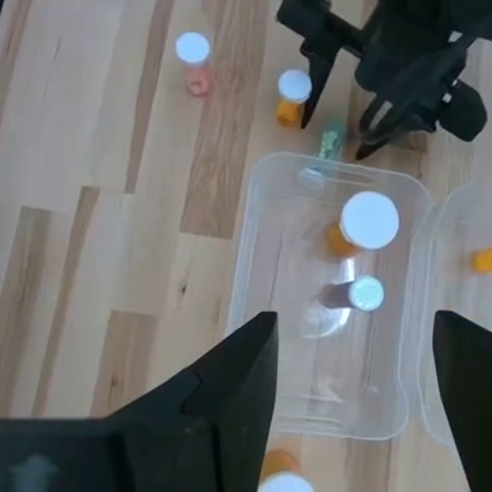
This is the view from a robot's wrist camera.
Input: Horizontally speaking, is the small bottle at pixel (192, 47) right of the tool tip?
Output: no
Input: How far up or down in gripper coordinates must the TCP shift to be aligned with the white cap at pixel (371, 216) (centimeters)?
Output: down: 4.0 cm
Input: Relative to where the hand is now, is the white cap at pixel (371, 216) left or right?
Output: right
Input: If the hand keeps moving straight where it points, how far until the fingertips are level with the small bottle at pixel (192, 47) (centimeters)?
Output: 28.1 cm
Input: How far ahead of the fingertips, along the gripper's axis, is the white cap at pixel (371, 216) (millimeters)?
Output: 229 mm
